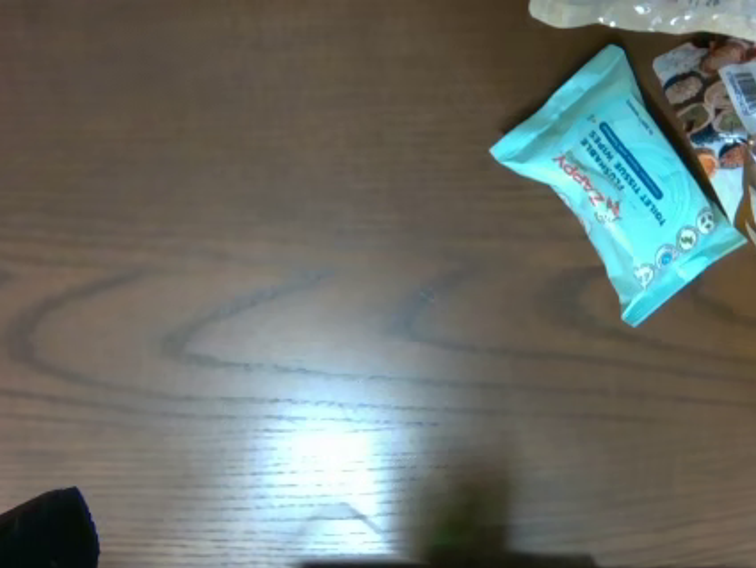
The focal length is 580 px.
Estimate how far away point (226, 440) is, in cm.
36.0
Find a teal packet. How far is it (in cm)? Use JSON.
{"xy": [587, 148], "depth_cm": 29.3}
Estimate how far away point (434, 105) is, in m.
0.324
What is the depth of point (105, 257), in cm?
34.0
